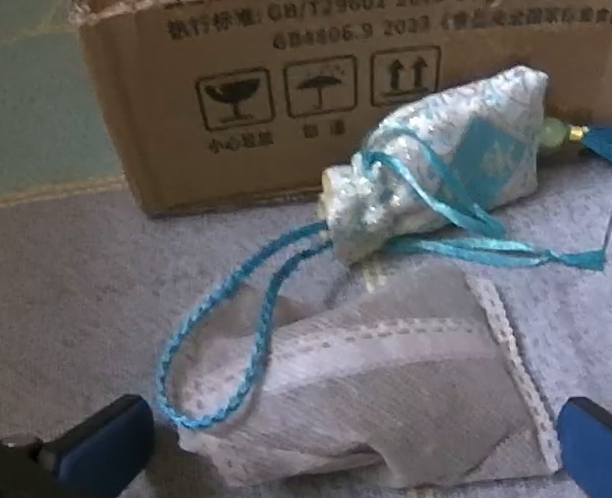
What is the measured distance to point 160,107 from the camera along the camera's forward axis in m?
0.169

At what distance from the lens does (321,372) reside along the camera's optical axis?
135 mm

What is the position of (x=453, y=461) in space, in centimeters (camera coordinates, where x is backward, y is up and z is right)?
(-13.4, -4.8, 3.3)

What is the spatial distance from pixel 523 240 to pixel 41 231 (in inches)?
6.34

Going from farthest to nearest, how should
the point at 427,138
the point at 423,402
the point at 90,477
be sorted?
1. the point at 427,138
2. the point at 423,402
3. the point at 90,477

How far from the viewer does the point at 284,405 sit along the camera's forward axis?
0.132m

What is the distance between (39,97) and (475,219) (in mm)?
199

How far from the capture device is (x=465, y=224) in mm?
175

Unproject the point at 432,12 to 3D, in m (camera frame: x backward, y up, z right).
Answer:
(-0.157, 0.063, 0.033)

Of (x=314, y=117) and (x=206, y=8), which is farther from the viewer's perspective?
(x=314, y=117)

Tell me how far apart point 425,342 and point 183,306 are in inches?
2.95

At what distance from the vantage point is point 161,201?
196 millimetres

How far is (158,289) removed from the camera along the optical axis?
0.611ft

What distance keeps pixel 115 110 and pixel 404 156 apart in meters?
0.081

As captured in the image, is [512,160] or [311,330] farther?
[512,160]

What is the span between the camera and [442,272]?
173mm

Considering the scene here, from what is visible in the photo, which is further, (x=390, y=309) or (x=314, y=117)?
(x=314, y=117)

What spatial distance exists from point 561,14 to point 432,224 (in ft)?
0.240

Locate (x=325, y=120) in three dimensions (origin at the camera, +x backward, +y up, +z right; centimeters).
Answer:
(-18.2, 3.8, 0.6)

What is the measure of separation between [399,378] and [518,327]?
0.052m

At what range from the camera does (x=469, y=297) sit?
16.3 centimetres

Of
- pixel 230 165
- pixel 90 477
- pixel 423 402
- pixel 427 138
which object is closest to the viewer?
pixel 90 477

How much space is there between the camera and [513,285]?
0.177 metres
